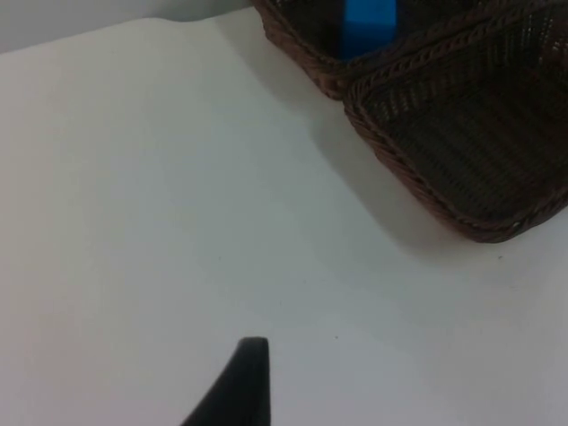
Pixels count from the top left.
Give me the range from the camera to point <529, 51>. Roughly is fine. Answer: 58 cm
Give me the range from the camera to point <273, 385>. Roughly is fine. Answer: 40 cm
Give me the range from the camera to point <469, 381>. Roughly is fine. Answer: 41 cm
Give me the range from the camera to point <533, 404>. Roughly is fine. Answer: 40 cm
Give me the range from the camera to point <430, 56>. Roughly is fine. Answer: 51 cm
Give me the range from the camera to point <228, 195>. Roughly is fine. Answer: 50 cm
